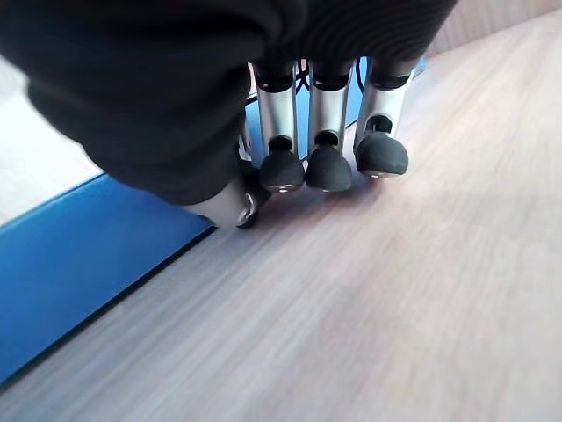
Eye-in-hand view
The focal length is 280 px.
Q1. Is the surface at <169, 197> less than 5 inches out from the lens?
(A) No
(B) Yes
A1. B

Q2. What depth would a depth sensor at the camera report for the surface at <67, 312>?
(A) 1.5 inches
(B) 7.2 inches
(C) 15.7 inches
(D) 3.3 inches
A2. D

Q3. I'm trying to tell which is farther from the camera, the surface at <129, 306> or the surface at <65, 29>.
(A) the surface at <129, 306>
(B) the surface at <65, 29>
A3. A

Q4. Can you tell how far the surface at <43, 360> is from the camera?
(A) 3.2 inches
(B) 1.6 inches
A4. A

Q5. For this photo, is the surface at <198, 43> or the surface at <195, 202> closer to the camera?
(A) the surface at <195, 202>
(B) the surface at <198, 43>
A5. B

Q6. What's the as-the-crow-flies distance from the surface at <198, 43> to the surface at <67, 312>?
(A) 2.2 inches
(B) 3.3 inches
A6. B

